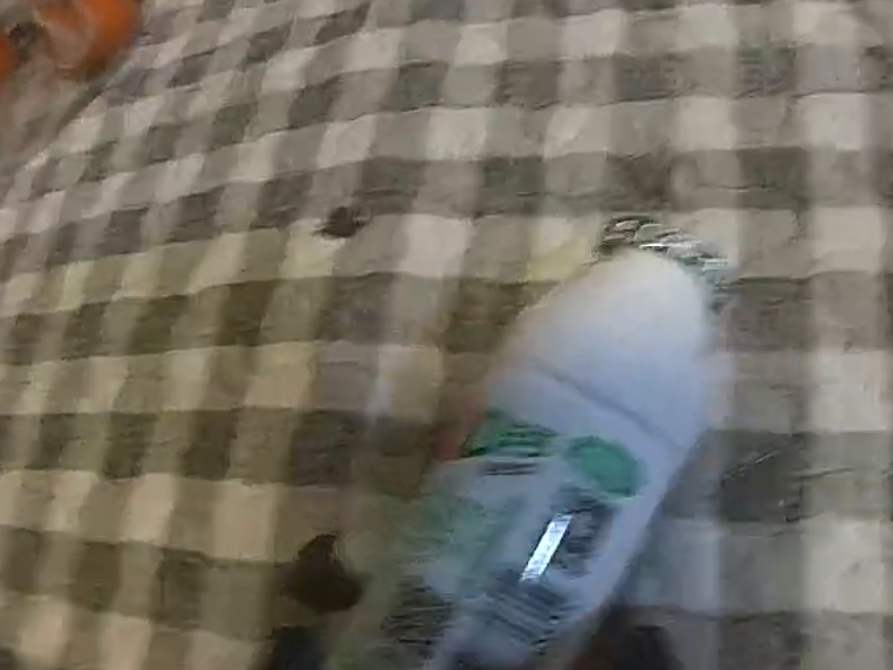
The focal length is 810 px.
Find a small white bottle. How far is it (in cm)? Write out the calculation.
Pixel: (453, 656)
Edges: (408, 514), (594, 619)
Span in the image = √((594 − 408)² + (619 − 514)²) = 214 px
Real span ≈ 3.3 cm
Distance = focal length × real span / span in the image = 810 × 3.3 / 214 = 12.5 cm
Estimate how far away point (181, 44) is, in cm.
25.2
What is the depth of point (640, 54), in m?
0.182
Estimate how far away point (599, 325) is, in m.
0.126
